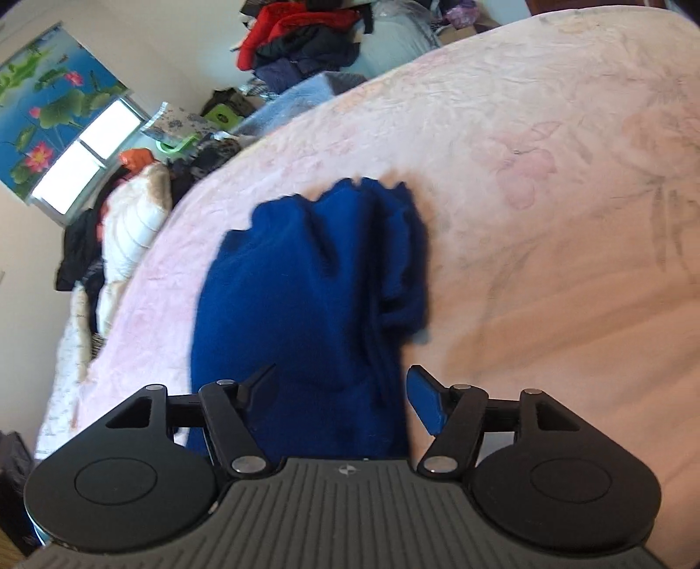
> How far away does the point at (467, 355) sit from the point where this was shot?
17.5 cm
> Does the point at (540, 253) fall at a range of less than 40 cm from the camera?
yes
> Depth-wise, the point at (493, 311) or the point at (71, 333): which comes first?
the point at (493, 311)
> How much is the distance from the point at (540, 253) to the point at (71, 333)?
135.8 cm
